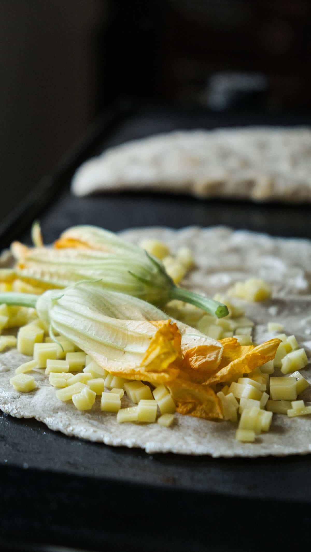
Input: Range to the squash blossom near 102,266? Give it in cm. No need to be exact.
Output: Roughly 43 cm.
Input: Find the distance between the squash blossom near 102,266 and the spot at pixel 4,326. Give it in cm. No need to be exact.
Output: ~6 cm
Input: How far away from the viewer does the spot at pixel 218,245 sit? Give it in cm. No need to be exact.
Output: It's roughly 53 cm from the lens.
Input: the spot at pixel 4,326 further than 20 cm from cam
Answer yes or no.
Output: yes
